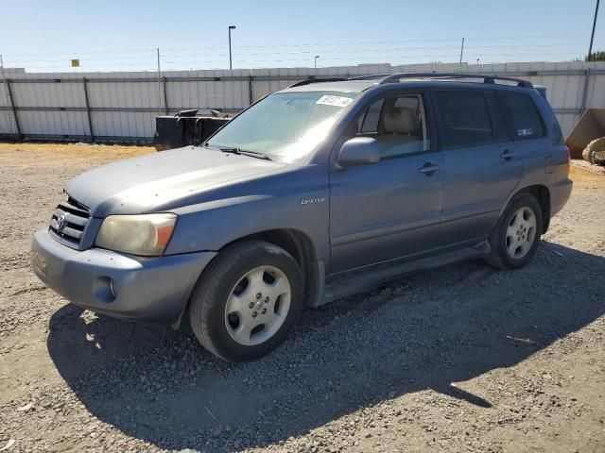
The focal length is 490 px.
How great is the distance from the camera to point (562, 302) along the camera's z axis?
432 cm

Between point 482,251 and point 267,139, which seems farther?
point 482,251

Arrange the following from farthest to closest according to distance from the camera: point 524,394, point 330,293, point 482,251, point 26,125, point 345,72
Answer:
point 26,125
point 345,72
point 482,251
point 330,293
point 524,394

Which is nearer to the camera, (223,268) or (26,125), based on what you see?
(223,268)

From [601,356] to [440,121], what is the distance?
2186 mm

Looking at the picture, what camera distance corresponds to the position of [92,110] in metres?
20.6

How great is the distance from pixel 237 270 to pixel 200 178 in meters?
0.65

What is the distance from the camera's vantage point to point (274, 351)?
11.2 feet

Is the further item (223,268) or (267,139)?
(267,139)

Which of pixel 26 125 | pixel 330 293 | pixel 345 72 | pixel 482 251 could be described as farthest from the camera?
pixel 26 125

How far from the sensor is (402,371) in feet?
10.6

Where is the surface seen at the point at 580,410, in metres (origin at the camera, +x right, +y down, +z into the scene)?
(1.62, 1.07, 2.85)

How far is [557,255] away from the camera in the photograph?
550 centimetres

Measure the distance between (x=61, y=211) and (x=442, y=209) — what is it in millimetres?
2964

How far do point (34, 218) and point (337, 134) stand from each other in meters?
5.10

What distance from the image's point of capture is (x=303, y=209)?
3.33m

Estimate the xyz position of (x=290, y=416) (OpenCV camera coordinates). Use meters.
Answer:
(-0.07, 1.08, 2.78)

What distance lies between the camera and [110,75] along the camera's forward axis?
19969 millimetres

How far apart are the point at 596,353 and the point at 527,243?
1.78 m

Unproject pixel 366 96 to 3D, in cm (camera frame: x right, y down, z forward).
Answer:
(49, -100, 379)

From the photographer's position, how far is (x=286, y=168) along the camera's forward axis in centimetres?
336

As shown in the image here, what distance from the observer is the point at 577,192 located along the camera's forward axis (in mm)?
9336

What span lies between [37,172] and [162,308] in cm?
1052
